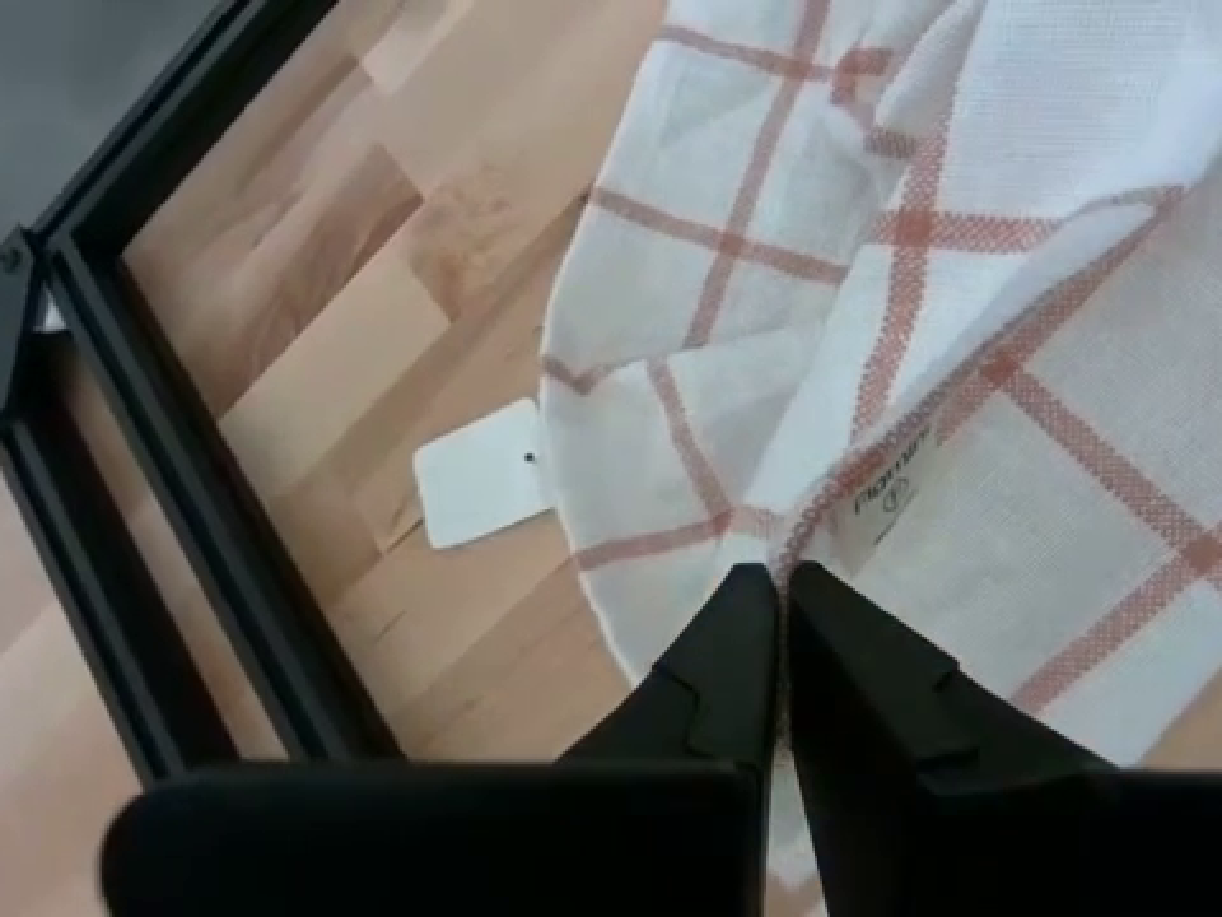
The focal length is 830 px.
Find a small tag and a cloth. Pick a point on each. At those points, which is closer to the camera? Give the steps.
Small tag: at (477, 469), depth ≈ 26.6 cm
Cloth: at (1032, 177), depth ≈ 15.5 cm
Compare the depths: 15.5 < 26.6
Closer to the camera: cloth
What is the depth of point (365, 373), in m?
0.29
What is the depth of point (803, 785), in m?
0.09
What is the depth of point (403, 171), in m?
0.29
